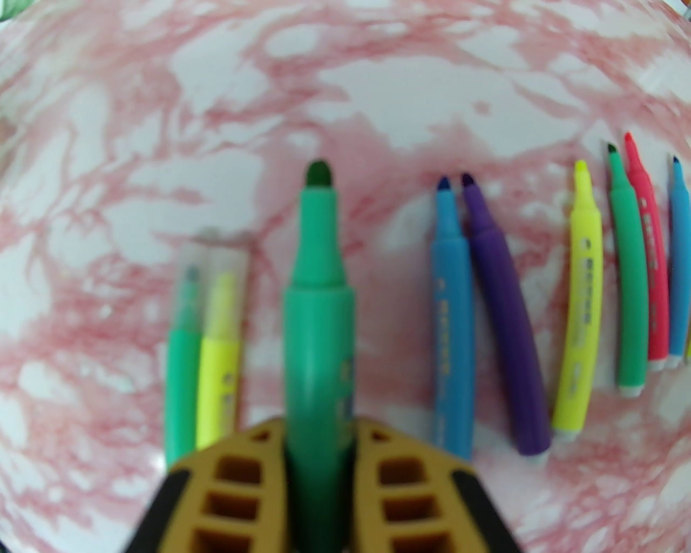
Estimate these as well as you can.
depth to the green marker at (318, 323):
6.7 cm
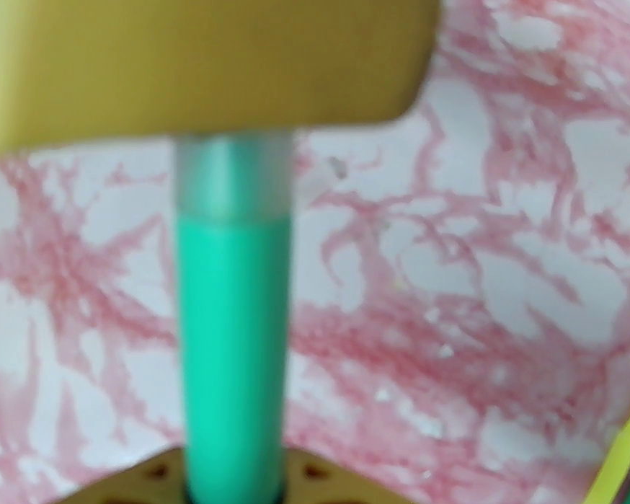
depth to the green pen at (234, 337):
5.2 cm
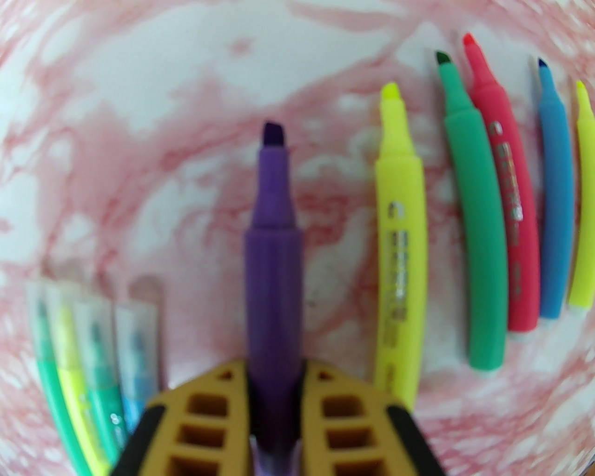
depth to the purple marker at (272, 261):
7.0 cm
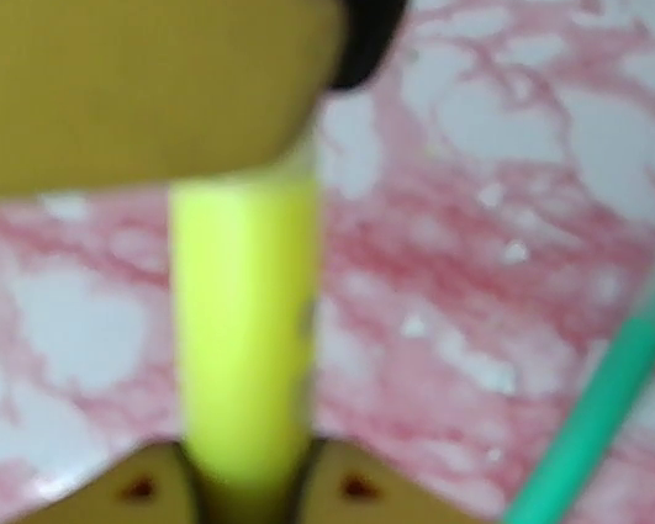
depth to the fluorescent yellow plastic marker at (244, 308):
8.0 cm
